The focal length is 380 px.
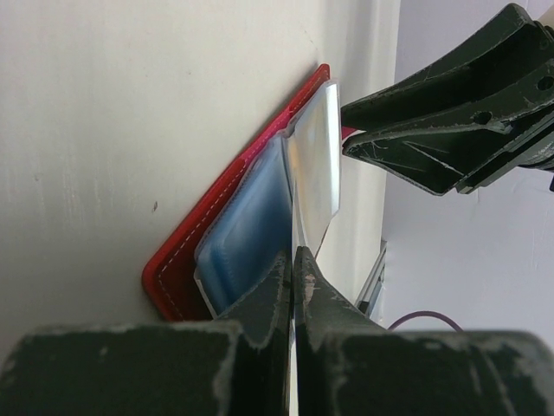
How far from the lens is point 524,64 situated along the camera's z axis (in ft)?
0.686

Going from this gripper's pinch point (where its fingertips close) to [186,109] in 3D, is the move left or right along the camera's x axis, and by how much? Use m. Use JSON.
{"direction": "left", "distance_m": 0.033}

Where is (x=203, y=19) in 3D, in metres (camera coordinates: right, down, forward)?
(-0.021, -0.055, 0.110)

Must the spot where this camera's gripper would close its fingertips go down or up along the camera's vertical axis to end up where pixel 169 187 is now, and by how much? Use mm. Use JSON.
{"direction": "up", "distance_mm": 25}

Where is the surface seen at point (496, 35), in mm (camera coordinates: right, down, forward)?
(131, -103, 214)

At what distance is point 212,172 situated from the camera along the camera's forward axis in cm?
12.4

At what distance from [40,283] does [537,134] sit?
24.2 cm

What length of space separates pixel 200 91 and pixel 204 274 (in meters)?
0.054

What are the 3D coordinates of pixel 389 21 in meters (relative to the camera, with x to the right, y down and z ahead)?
(0.129, -0.213, 0.419)

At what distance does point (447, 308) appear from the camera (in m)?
0.624

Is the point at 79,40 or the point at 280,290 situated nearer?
the point at 79,40

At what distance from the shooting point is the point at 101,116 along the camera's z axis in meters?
0.082

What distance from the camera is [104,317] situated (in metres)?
0.089

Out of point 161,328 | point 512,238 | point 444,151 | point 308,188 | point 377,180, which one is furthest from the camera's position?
point 512,238

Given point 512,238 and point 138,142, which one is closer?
point 138,142

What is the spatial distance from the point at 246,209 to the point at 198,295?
0.032m

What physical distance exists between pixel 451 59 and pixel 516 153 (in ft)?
0.236

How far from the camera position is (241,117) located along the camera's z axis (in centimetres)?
13.7

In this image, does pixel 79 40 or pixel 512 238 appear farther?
pixel 512 238

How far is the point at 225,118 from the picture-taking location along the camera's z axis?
128mm

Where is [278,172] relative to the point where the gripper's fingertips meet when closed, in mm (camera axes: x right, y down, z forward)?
(-6, -33, 0)

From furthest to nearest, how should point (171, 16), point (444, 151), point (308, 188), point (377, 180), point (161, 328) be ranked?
point (377, 180) > point (444, 151) > point (308, 188) > point (171, 16) > point (161, 328)

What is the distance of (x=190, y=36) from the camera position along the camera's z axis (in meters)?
0.106

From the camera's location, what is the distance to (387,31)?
0.409 m

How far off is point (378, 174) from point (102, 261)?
0.417 metres

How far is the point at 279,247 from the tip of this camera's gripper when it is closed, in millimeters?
7

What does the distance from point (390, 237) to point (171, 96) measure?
1.925ft
